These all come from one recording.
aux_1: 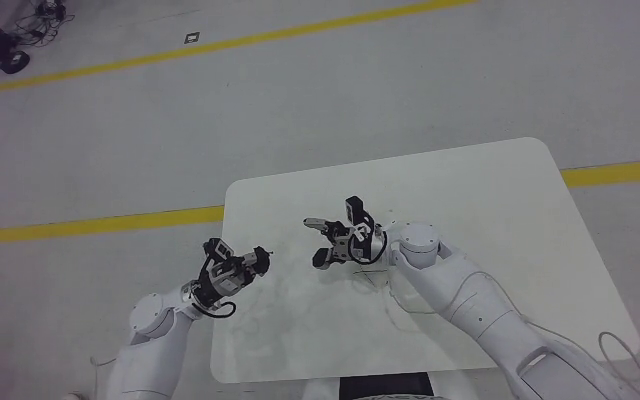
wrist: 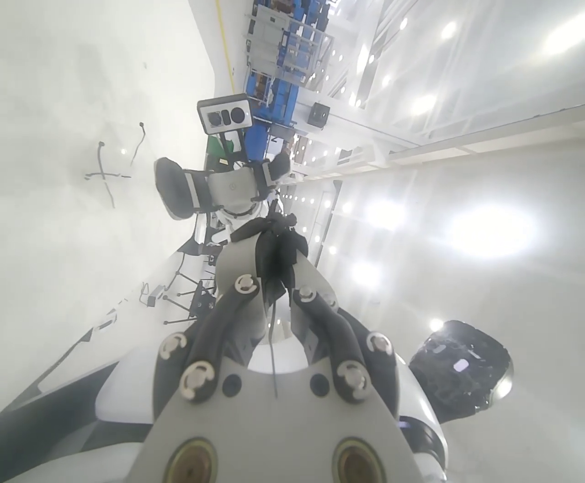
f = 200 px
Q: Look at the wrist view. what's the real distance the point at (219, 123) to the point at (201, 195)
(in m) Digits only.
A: 0.092
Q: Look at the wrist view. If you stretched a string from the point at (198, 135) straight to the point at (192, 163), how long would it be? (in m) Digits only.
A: 0.087
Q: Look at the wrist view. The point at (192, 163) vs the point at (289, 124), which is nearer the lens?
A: point at (192, 163)
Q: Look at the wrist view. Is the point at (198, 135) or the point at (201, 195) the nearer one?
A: point at (201, 195)
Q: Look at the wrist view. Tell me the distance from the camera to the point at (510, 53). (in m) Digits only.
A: 2.548
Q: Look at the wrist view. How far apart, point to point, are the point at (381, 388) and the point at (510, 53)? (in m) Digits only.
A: 4.454
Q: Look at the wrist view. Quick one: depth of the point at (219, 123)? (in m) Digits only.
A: 0.250
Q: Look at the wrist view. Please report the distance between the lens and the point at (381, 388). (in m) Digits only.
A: 0.066
